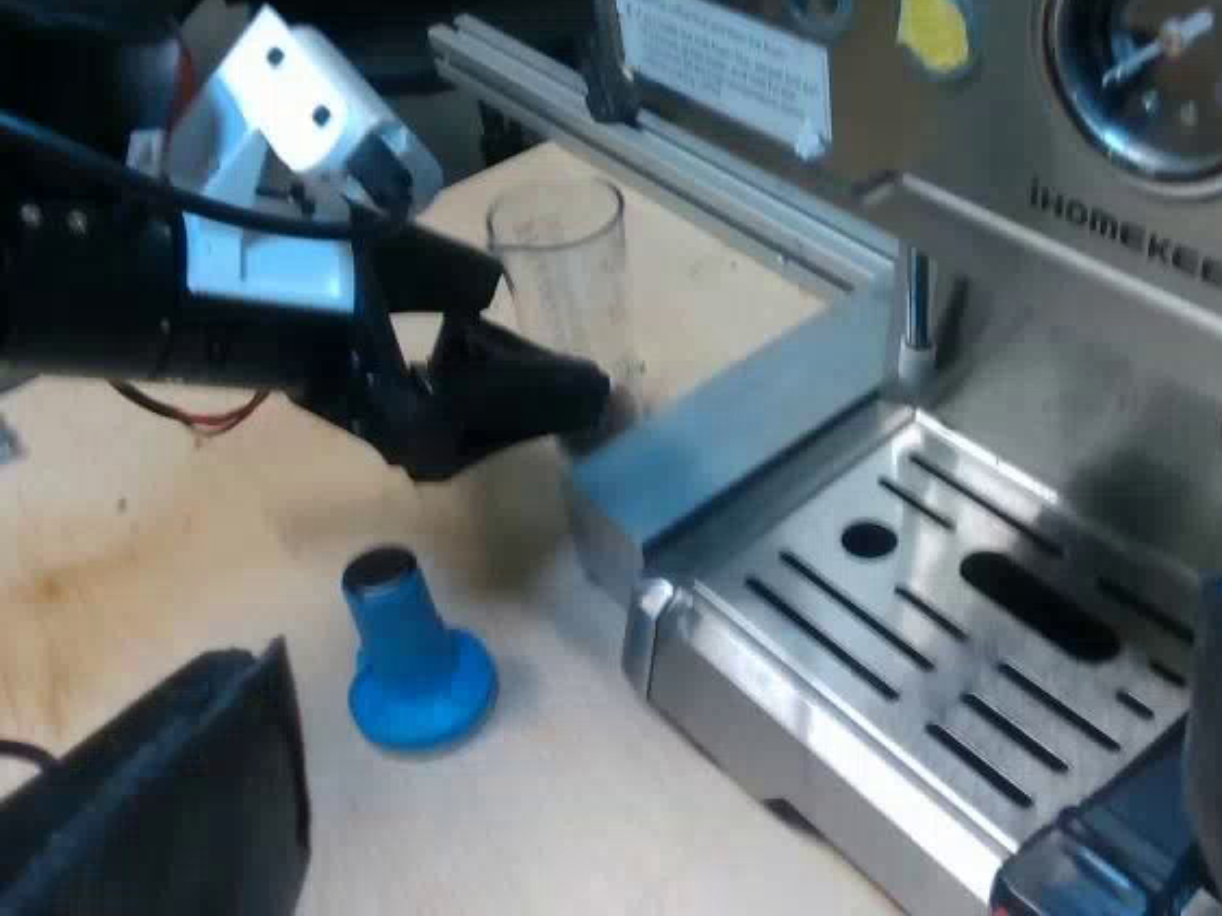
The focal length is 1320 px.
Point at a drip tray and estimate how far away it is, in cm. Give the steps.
Location: (927, 660)
Endpoints: (771, 800), (1055, 499)
Size in the image = sqrt((1055 - 771)^2 + (800 - 499)^2) = 414 px
Real size ≈ 13.8 cm
Depth = focal length * real size / size in the image = 1320 * 13.8 / 414 = 44.0 cm
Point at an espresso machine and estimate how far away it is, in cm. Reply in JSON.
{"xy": [1001, 569], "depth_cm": 42.9}
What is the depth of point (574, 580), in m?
0.516
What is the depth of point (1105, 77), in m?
0.212
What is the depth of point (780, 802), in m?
0.434
